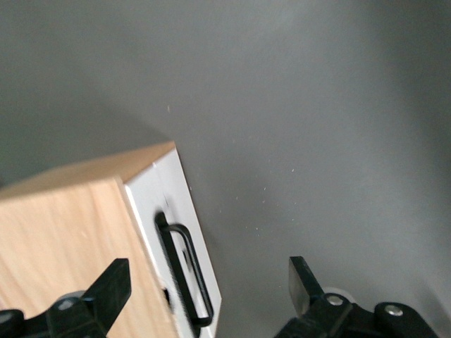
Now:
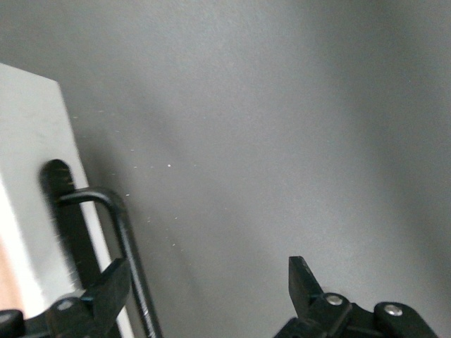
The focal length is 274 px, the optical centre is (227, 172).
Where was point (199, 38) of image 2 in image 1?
[317, 87]
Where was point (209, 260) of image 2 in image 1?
[315, 231]
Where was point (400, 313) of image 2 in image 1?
on the gripper
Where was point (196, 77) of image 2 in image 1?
[314, 113]
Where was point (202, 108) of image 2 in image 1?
[316, 134]
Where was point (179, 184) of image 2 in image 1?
[298, 183]
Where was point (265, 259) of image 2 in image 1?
[353, 232]
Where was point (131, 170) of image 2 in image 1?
[267, 174]
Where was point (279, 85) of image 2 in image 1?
[372, 116]
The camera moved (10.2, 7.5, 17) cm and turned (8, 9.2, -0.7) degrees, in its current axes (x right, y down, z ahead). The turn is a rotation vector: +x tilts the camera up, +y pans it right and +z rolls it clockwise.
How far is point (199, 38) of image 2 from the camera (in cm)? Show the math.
Match in image 1: (317, 87)
Lens distortion: small
With the camera's turn undone = (317, 87) rotated by (-8, -9.2, 0.7) degrees = (269, 131)
Shift in y = 131 − 38 = 93 px
Pixels from centre = 131 − 172 = -41 px
Depth = (focal length × move down − pixels from centre × move ahead) ÷ shift = (274 × 7.5 − (-41) × 17) ÷ 93 = (2055 − (-697)) ÷ 93 = 2752 ÷ 93 = 29.6 cm
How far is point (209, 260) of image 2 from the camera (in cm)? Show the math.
Match in image 1: (315, 231)
Lens distortion: small
With the camera's turn undone = (315, 231) rotated by (-8, -9.2, 0.7) degrees = (270, 270)
Shift in x = 270 − 209 = 61 px
Pixels from centre = 270 − 227 = 43 px
Depth = (focal length × move right − pixels from centre × move ahead) ÷ shift = (274 × 10.2 − 43 × 17) ÷ 61 = (2794.8 − 731) ÷ 61 = 2063.8 ÷ 61 = 33.8 cm
